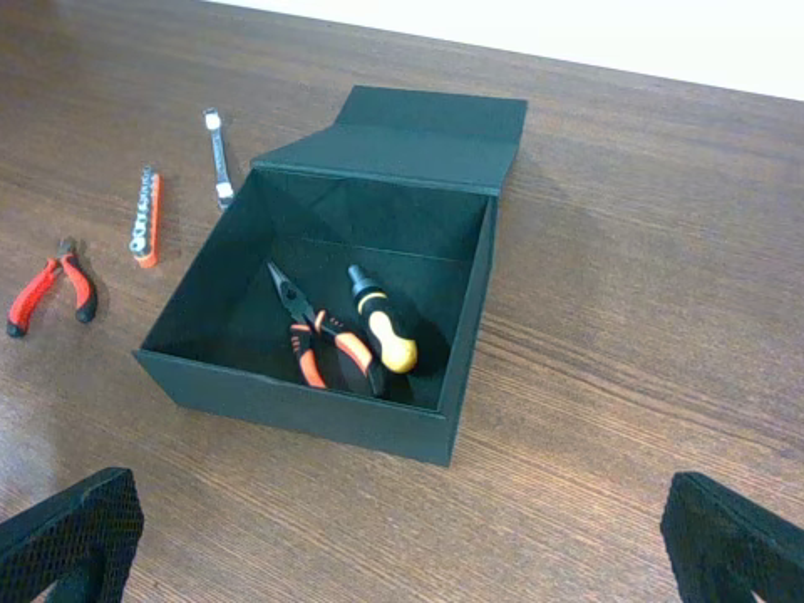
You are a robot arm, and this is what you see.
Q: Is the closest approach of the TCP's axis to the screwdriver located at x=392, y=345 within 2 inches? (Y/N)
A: N.
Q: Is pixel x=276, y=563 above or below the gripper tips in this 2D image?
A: Below.
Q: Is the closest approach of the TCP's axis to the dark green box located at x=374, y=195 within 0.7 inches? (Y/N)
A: N.
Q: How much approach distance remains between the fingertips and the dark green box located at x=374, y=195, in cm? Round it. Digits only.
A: 35
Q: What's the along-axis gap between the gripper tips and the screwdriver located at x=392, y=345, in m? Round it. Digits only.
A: 0.27
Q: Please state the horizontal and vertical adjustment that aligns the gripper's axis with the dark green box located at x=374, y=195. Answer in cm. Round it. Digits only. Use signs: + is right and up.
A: -2, -3
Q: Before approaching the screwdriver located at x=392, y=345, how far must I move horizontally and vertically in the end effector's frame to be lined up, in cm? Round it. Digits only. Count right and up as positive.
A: -1, -12
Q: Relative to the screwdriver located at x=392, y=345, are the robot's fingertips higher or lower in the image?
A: Lower.
